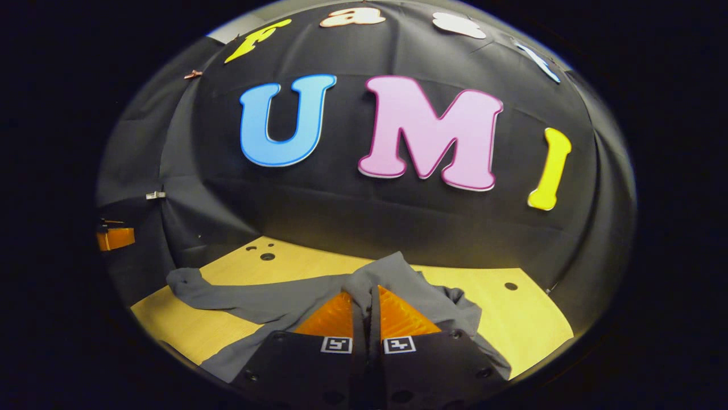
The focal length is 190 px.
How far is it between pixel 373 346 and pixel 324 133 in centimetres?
48.3

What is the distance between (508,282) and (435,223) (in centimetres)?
38.9

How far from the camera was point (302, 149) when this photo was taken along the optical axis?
0.442 metres

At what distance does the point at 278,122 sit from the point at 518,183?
2.329 ft

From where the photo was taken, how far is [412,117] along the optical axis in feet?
1.235

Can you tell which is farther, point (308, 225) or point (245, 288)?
point (308, 225)

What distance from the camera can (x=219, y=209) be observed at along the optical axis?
53.9 cm

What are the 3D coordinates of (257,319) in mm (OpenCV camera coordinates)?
(-218, 252, 259)

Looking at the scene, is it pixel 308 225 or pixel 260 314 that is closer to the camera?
pixel 260 314

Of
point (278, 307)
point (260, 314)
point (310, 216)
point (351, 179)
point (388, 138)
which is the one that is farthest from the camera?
point (310, 216)

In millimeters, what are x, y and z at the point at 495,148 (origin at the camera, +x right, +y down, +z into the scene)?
(341, -180, 363)

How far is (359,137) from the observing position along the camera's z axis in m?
0.421

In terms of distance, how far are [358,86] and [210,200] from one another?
672mm

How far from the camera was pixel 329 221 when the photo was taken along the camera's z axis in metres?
0.547

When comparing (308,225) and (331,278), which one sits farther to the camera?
(308,225)

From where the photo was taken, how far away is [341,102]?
0.387 metres

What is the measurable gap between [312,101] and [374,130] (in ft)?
0.629

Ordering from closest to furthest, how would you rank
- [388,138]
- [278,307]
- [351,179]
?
[278,307]
[388,138]
[351,179]

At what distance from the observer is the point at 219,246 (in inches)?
20.84

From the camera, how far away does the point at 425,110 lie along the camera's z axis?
1.191 feet

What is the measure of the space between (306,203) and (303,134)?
225mm

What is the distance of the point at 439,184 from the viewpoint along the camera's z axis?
43.8 cm

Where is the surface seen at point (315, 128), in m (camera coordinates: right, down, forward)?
(-0.128, -0.239, 0.420)
